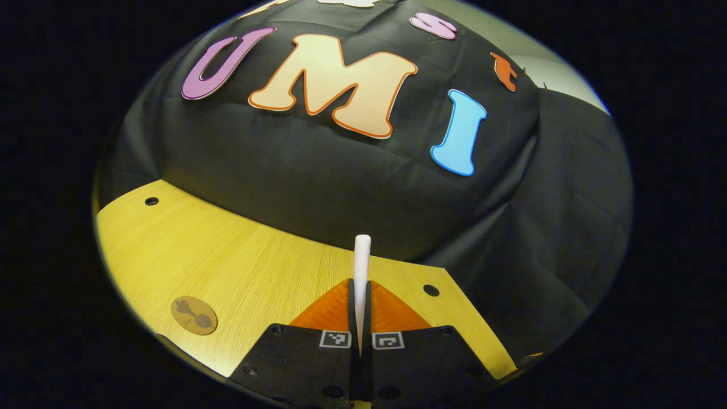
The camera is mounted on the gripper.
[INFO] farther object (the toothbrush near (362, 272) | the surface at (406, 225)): surface at (406, 225)
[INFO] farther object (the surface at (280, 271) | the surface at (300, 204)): surface at (300, 204)
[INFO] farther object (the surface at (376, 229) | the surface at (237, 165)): surface at (376, 229)
